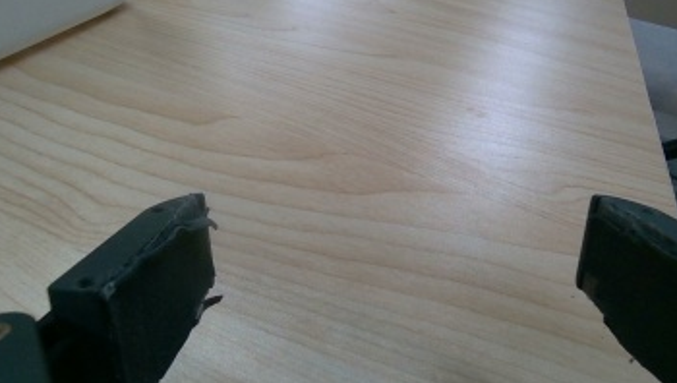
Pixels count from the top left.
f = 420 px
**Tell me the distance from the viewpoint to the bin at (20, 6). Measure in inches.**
10.6 in

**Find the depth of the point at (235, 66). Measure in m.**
0.296 m

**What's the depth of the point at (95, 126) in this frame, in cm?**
24.4 cm

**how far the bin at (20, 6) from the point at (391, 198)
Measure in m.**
0.258 m

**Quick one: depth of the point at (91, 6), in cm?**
30.7 cm

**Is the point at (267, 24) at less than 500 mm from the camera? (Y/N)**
Y

